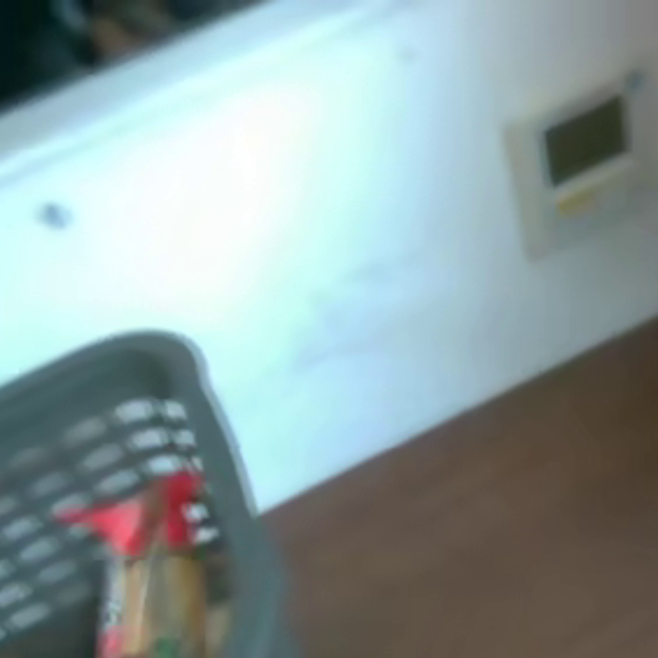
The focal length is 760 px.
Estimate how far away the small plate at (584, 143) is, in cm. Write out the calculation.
Real span ≈ 13.2 cm
Opposite edges: (514, 191), (649, 137)
Apparent span = √((649 − 514)² + (191 − 137)²) = 145 px
Depth = focal length × real span ÷ apparent span = 760 × 13.2 ÷ 145 = 69.2 cm
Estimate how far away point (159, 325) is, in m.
0.596
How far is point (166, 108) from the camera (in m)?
0.513
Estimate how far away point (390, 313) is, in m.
0.668
